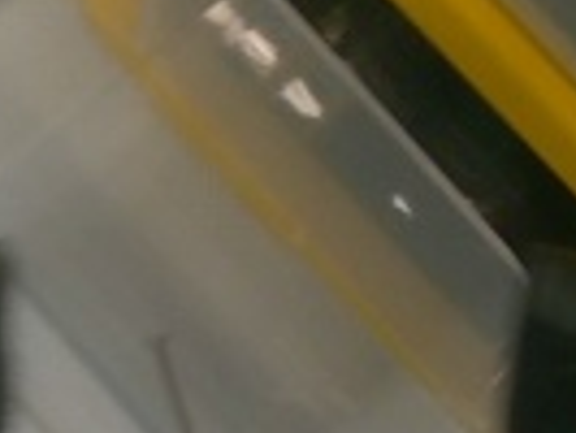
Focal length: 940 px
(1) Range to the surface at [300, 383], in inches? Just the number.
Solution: 9.4
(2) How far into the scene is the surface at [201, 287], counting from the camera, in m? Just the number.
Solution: 0.237
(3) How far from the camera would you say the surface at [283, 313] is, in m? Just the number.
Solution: 0.240
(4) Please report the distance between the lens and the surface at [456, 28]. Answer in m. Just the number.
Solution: 0.135
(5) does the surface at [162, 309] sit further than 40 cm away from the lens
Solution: no
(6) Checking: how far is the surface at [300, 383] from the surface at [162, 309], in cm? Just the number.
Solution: 4.0
